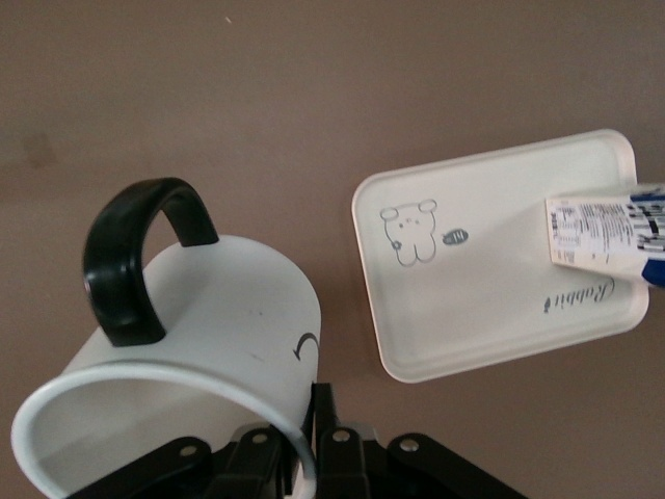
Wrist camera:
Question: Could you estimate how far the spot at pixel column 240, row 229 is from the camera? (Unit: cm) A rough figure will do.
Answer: About 40cm.

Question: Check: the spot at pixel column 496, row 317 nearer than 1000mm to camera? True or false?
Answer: True.

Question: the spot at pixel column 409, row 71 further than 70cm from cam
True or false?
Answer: False.

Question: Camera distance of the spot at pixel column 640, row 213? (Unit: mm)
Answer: About 321mm.

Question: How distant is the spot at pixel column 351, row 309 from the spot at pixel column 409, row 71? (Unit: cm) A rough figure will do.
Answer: About 25cm.

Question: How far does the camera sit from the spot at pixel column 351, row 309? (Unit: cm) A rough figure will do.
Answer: About 42cm.

